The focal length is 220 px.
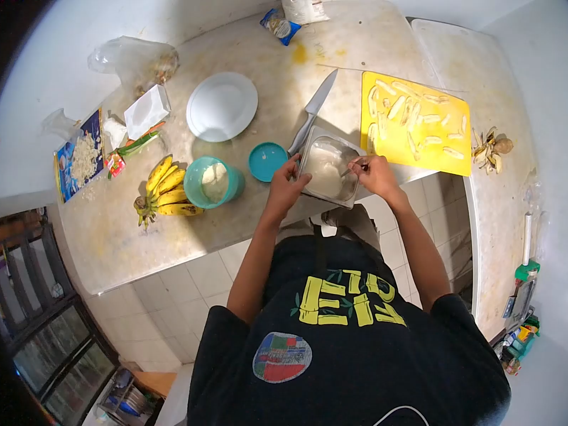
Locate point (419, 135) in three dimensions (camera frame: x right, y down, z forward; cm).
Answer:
(41.8, -25.1, 56.0)

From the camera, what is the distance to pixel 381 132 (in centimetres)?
57.1

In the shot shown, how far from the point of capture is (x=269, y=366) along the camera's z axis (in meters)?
0.204

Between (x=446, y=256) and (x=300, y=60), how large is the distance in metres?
1.595

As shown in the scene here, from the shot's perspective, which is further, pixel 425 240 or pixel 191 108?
pixel 191 108

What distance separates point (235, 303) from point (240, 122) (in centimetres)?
46.6

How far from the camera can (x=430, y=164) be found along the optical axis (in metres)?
0.567

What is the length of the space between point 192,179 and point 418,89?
72.8 cm

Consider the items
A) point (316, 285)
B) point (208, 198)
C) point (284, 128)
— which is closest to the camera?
point (316, 285)

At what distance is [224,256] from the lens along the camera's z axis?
1388 millimetres

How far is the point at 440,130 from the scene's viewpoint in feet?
1.789

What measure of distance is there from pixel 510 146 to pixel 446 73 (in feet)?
1.348

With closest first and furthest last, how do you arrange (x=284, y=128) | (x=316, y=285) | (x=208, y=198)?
(x=316, y=285)
(x=208, y=198)
(x=284, y=128)

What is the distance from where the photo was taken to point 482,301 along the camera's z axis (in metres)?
0.646

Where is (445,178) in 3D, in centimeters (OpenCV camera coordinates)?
(114.3, -25.7, 123.3)

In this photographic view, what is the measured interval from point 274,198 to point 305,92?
0.370 m

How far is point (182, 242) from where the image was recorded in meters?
0.640

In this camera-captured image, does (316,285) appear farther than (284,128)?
No

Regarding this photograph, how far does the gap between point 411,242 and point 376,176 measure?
0.161 meters

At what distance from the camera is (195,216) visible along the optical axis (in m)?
0.627

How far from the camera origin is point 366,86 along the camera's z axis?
1.825ft

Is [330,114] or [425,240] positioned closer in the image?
[425,240]

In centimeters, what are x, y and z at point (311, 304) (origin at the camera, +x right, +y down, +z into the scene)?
(4.0, 14.4, 31.9)
